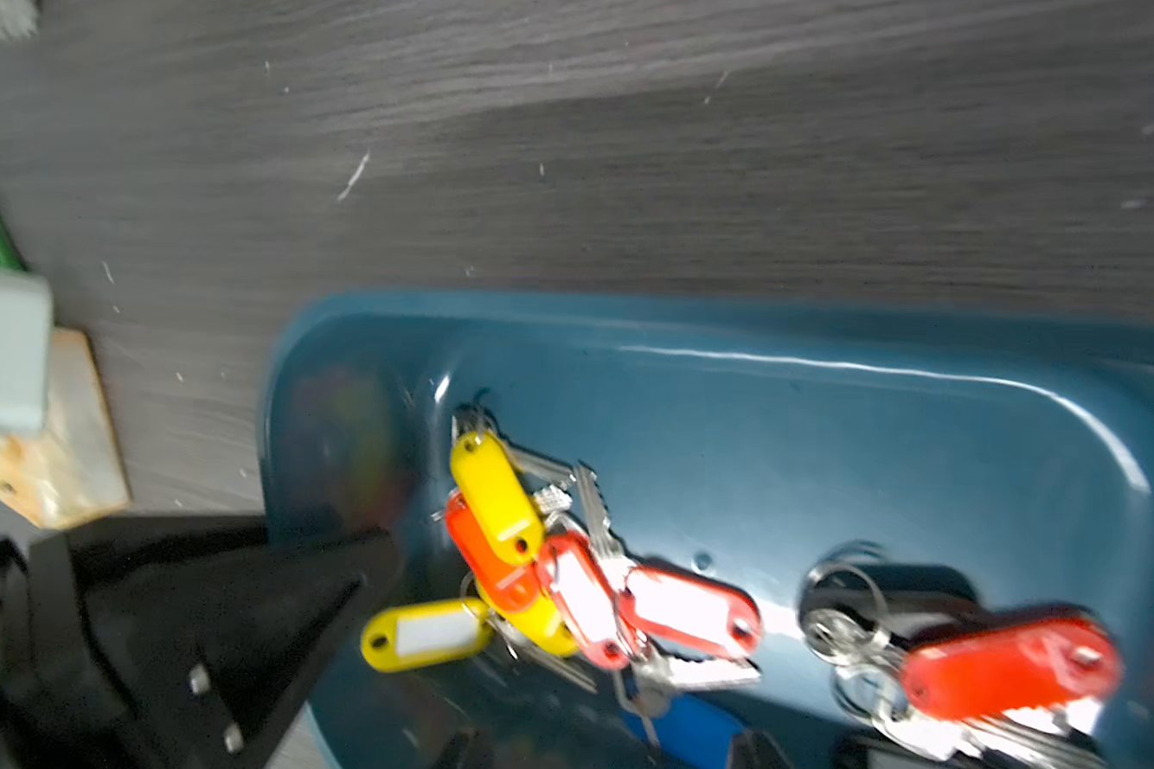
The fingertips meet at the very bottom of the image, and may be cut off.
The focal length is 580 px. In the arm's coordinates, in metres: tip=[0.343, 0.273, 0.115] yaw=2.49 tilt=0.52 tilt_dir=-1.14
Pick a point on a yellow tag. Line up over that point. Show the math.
Yellow tag: pixel (485, 475)
Where the gripper would land: (770, 536)
Gap right in the image ≈ -0.097 m
Gap up in the image ≈ 0.009 m
Image right, in the arm's axes = (cos(yaw), sin(yaw)) = (cos(2.49), sin(2.49)) = (-0.795, 0.606)
Image up, in the arm's axes = (-sin(yaw), cos(yaw)) = (-0.606, -0.795)
Move = gap right × image right + gap up × image up = -0.097 × (-0.795, 0.606) + 0.009 × (-0.606, -0.795) = (0.072, -0.066) m
Goal = tip + move = (0.343, 0.273) + (0.072, -0.066) = (0.415, 0.207) m
Length of the move = √(0.072² + (-0.066)²) = 0.098 m
Already lined up (within 0.02 m)? 0.098 ≥ 0.02, so no
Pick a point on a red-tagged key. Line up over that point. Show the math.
Red-tagged key: pixel (681, 608)
Where the gripper would land: (770, 536)
Gap right in the image ≈ -0.026 m
Gap up in the image ≈ -0.026 m
Image right, in the arm's axes = (cos(yaw), sin(yaw)) = (cos(2.49), sin(2.49)) = (-0.795, 0.606)
Image up, in the arm's axes = (-sin(yaw), cos(yaw)) = (-0.606, -0.795)
Move = gap right × image right + gap up × image up = -0.026 × (-0.795, 0.606) + (-0.026) × (-0.606, -0.795) = (0.036, 0.005) m
Goal = tip + move = (0.343, 0.273) + (0.036, 0.005) = (0.379, 0.278) m
Length of the move = √(0.036² + 0.005²) = 0.036 m
Already lined up (within 0.02 m)? 0.036 ≥ 0.02, so no
